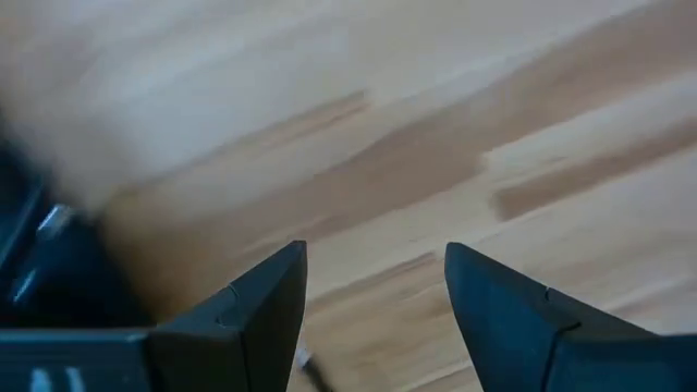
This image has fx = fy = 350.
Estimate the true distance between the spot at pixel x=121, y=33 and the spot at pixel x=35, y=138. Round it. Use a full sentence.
The estimated distance from the spot at pixel x=35, y=138 to the spot at pixel x=121, y=33 is 3 inches.
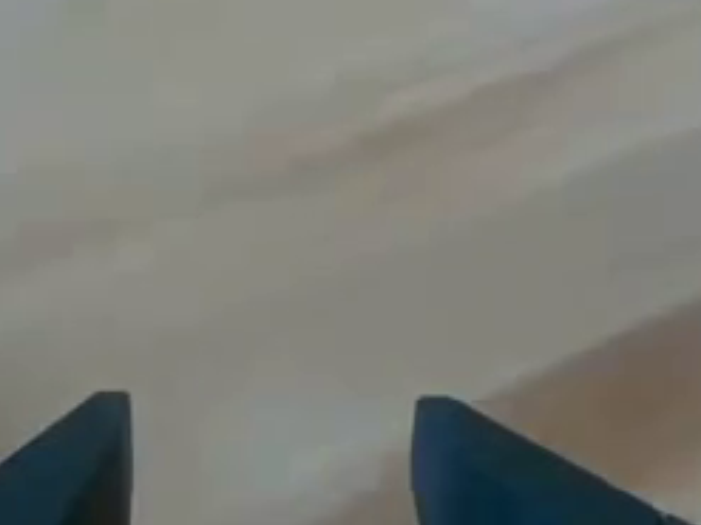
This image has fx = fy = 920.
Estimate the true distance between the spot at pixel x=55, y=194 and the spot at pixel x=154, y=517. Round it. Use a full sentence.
The estimated distance from the spot at pixel x=154, y=517 to the spot at pixel x=55, y=194 is 3 inches.
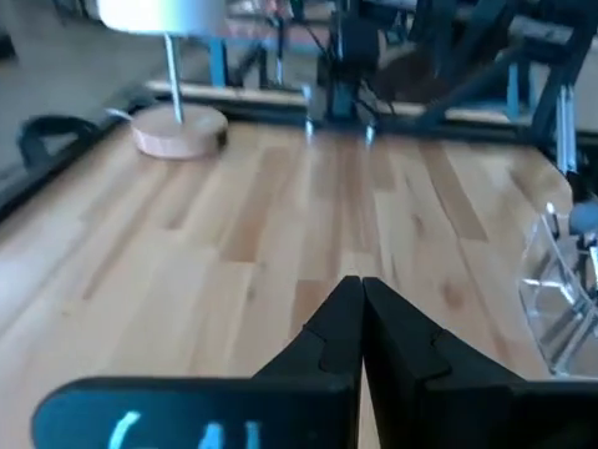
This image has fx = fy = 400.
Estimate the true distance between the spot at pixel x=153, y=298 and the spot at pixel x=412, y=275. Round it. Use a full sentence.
The estimated distance from the spot at pixel x=412, y=275 to the spot at pixel x=153, y=298 is 10 inches.
